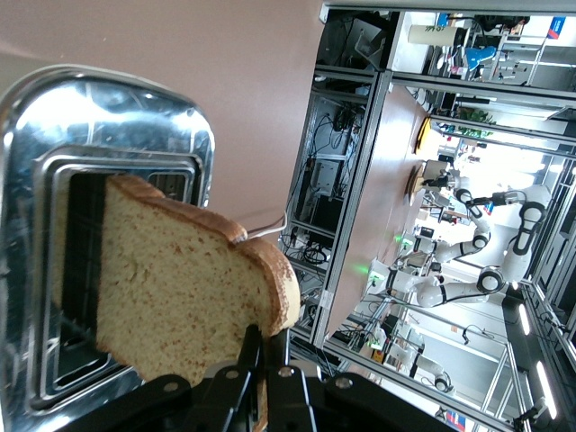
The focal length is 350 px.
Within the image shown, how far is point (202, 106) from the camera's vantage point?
498mm

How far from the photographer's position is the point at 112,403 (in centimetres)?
10.1

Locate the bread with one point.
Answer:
(181, 310)

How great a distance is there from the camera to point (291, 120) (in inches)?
28.68

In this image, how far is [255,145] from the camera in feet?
2.11

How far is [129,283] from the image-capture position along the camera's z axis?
8.27 inches

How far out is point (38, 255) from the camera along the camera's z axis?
179 millimetres

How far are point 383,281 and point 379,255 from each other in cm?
19.1

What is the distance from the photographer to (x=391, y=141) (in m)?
1.63

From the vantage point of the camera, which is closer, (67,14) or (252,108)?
(67,14)

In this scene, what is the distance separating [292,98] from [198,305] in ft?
2.00

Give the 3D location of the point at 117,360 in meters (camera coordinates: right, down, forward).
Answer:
(-0.117, 0.097, 0.233)

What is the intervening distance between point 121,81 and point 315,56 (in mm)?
627

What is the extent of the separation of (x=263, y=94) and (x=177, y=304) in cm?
51.1

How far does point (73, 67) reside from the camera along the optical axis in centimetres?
17.4

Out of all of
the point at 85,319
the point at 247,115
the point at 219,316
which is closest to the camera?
the point at 219,316

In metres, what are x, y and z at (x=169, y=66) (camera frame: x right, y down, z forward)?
(-0.150, -0.188, 0.430)

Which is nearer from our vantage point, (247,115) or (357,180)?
(247,115)
